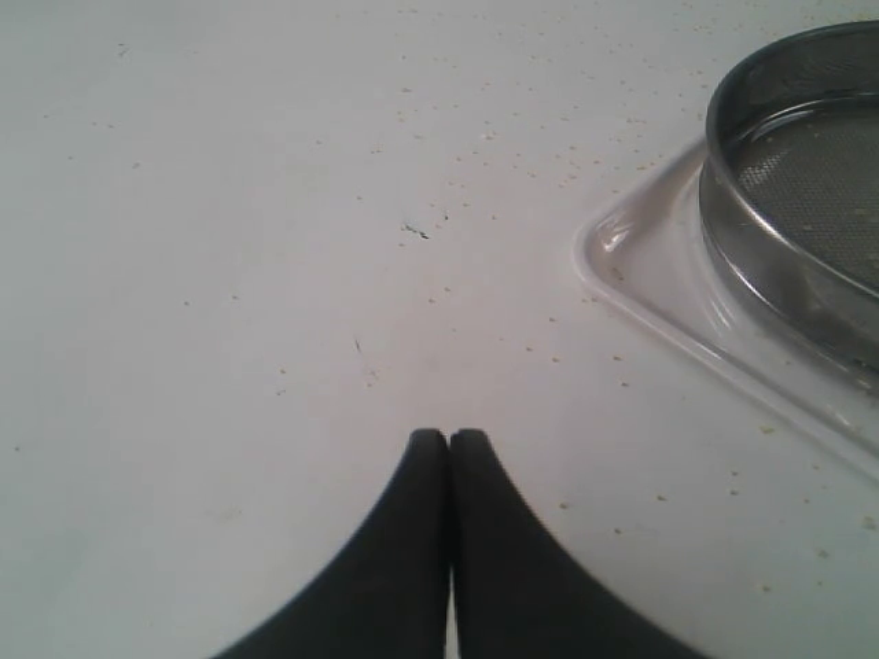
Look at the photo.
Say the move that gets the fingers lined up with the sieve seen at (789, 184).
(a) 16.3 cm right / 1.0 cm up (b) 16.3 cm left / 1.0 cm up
a
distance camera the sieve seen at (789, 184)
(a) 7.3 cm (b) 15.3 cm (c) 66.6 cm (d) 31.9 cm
d
